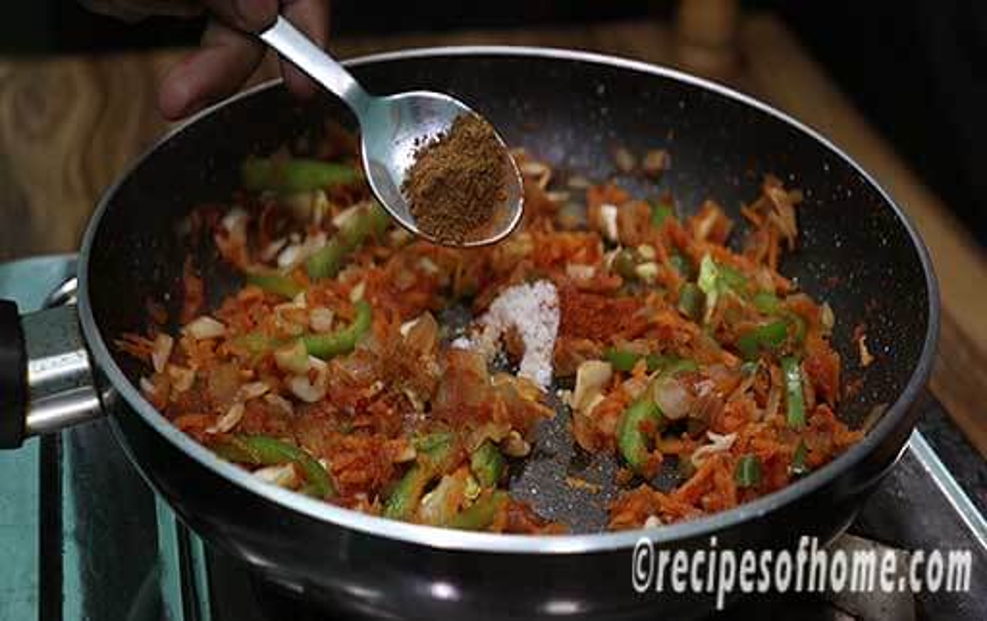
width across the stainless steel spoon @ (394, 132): 3.1 cm
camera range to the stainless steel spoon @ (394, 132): 60.5 cm
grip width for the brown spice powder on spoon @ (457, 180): 2.9 cm
